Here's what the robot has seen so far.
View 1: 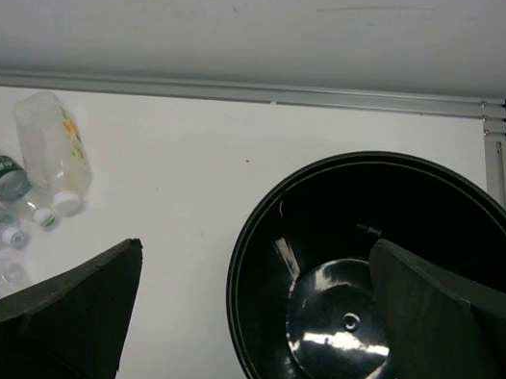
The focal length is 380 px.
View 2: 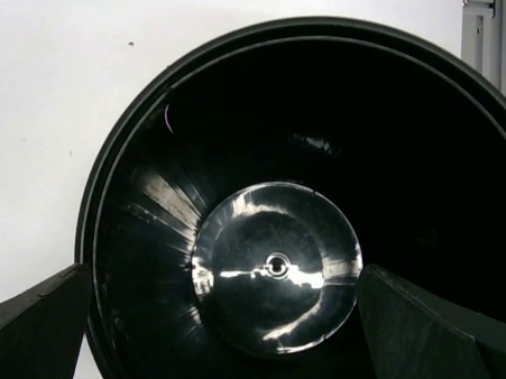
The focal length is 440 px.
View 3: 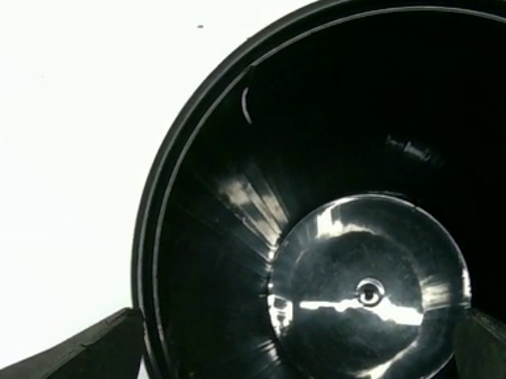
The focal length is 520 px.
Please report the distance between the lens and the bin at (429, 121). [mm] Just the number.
308
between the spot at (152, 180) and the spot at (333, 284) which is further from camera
spot at (333, 284)
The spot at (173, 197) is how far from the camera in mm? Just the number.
223
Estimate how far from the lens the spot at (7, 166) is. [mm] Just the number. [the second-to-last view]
483
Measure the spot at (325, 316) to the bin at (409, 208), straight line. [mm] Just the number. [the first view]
224
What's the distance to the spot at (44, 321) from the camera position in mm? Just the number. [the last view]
480
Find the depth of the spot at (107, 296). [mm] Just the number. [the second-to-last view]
221
